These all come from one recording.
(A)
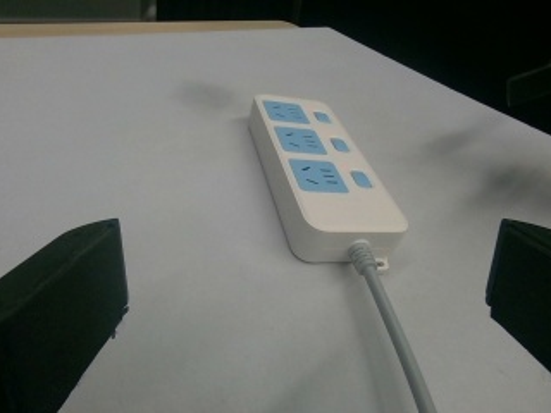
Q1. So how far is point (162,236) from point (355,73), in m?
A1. 0.395

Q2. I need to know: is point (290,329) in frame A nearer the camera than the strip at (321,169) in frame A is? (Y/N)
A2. Y

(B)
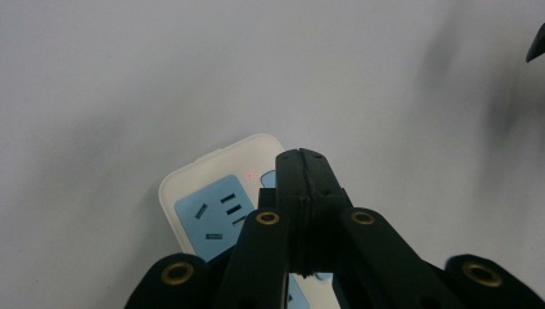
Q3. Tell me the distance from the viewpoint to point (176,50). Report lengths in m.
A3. 0.203

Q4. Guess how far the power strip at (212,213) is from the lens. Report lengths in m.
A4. 0.138

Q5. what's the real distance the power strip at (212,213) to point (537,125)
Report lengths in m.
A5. 0.284

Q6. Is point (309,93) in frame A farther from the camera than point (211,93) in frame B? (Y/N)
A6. Y

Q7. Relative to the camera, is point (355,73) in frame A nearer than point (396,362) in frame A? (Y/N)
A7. N

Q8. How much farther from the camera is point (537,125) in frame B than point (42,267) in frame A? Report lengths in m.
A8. 0.174

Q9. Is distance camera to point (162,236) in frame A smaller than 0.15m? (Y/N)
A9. N

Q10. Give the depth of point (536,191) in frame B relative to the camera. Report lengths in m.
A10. 0.214

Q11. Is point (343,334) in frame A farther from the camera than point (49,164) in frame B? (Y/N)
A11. Y

